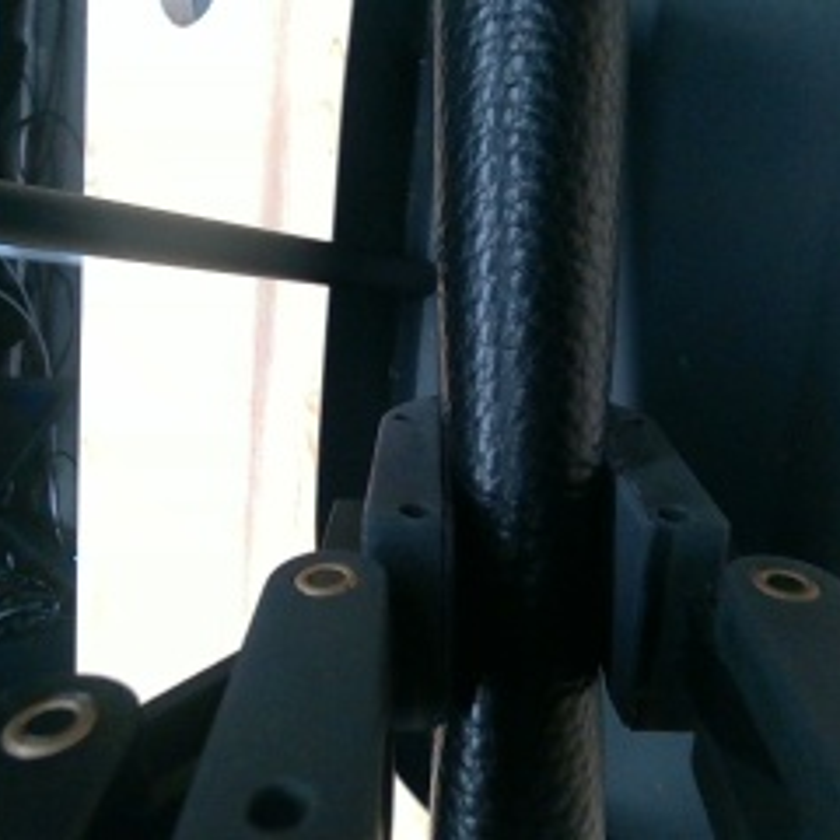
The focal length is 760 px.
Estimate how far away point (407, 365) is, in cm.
24.1
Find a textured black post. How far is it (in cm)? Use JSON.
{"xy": [526, 50], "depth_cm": 8.3}
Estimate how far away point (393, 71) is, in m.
0.223
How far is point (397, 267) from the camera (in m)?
0.221
